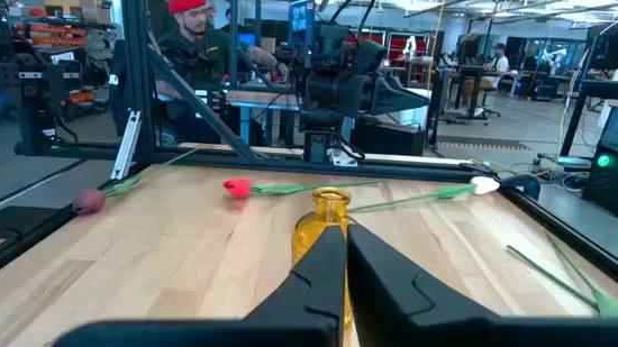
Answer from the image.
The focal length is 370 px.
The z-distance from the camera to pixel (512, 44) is 5060 millimeters.
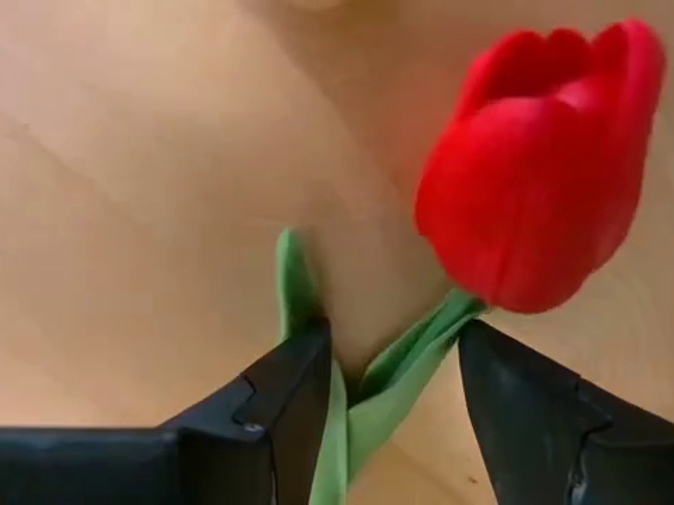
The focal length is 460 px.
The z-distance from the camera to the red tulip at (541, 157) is 67 millimeters.
